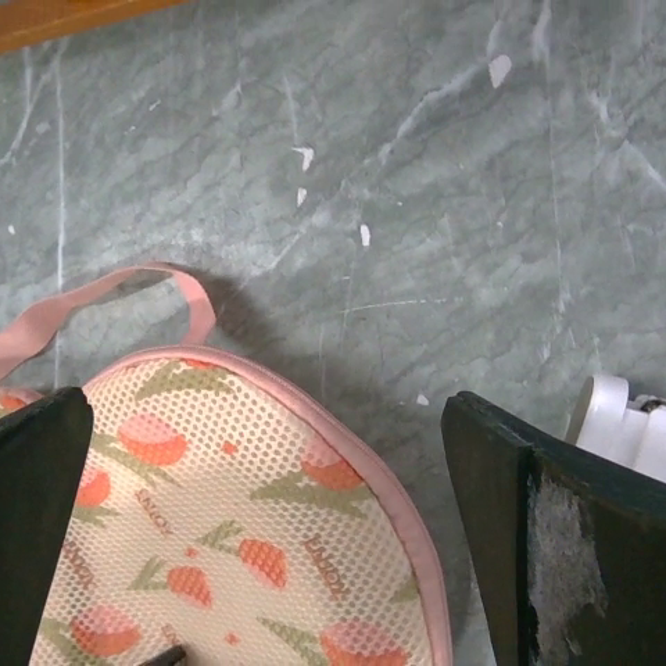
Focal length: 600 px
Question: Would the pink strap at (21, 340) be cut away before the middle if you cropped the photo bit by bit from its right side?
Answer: No

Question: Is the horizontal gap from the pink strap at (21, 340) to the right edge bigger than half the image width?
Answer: Yes

